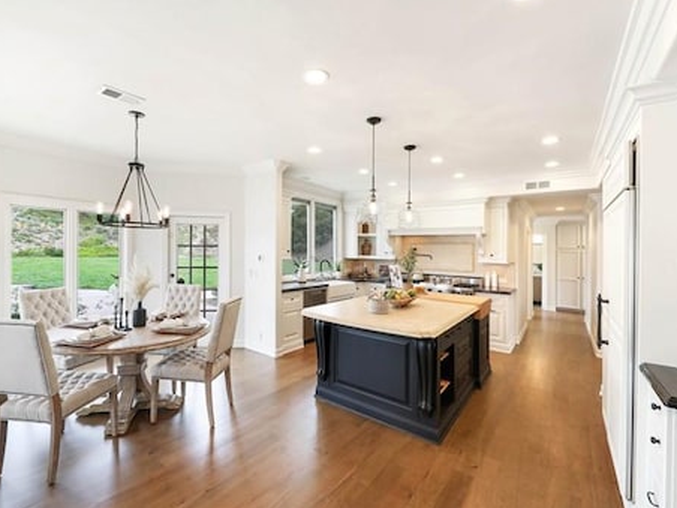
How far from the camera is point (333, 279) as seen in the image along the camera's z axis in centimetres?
674

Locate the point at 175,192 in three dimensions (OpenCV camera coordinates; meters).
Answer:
(-2.40, -0.89, 4.83)

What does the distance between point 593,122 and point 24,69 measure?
445cm

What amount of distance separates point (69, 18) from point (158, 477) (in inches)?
105

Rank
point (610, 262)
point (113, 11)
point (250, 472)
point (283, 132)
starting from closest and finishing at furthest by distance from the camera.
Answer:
1. point (113, 11)
2. point (250, 472)
3. point (610, 262)
4. point (283, 132)

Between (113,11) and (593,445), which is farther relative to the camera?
(593,445)

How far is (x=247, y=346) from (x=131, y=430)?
2406 millimetres

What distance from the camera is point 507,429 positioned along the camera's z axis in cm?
302

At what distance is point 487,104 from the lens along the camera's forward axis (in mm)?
2884

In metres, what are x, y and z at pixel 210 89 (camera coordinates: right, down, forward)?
(-0.97, -1.21, 2.48)

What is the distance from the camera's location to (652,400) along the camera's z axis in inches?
72.0

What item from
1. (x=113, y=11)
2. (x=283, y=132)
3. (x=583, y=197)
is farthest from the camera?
(x=583, y=197)

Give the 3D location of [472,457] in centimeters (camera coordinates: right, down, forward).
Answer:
(92, 145, 257)

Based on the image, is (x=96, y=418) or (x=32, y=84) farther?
(x=96, y=418)

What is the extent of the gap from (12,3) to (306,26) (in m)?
1.42

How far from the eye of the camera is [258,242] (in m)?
4.86

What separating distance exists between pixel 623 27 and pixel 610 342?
2023mm

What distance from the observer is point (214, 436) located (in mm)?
2599

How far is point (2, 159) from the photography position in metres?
3.41

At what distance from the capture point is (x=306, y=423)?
291 cm

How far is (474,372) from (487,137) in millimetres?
2437

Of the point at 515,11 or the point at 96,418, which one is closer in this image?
the point at 515,11

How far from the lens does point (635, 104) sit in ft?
6.47
